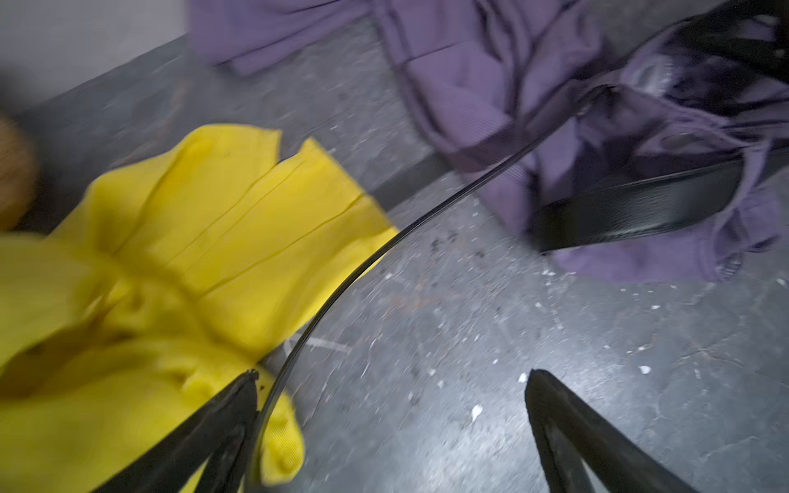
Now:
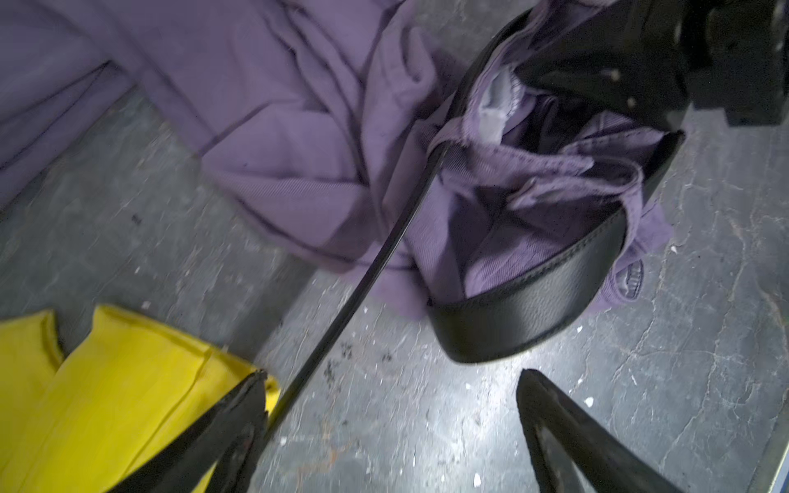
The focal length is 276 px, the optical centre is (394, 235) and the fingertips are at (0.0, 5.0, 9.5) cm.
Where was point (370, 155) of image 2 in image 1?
[525, 96]
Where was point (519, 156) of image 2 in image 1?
[662, 103]
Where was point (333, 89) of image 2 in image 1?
[508, 47]
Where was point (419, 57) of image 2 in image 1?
[591, 33]
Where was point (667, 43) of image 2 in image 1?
out of view
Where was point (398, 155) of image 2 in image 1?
[547, 101]
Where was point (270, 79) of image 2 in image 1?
[463, 29]
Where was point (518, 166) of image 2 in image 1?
[658, 111]
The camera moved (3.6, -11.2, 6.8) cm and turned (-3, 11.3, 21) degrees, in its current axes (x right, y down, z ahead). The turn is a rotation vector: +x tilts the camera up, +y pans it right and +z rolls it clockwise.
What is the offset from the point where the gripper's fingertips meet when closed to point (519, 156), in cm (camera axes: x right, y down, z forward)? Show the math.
In image 1: (662, 103)
Lens distortion: small
With the camera's turn undone = (662, 103) rotated by (3, -11.3, -21) degrees = (523, 34)
Disparity in y = 34 − 156 = -122 px
Pixels from centre = 34 − 235 = -201 px
Depth = (focal length × move down − pixels from centre × move ahead) / disparity = (276 × (-11.2) − (-201) × 6.8) / (-122) = (-3091.2 − (-1366.8)) / (-122) = -1724.4 / (-122) = 14.1 cm
Right of the camera ≈ 6.4 cm
Down from the camera ≈ -3.8 cm
From the fingertips = (right, down, depth) − fingertips = (6.4, -3.8, 14.1) − (0.0, 5.0, 9.5) = (6.4, -8.8, 4.6) cm
Would the fingertips close on that exact spot? no
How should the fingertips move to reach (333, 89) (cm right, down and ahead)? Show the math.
In image 1: (508, 47)
Lens distortion: small, but non-square pixels can throw off triangulation
Estimated depth ≈ 22.4 cm
Right of the camera ≈ -4.9 cm
Down from the camera ≈ -11.1 cm
From the fingertips = (right, down, depth) − fingertips = (-4.9, -11.1, 22.4) − (0.0, 5.0, 9.5) = (-4.9, -16.1, 12.9) cm
Would the fingertips close on that exact spot? no
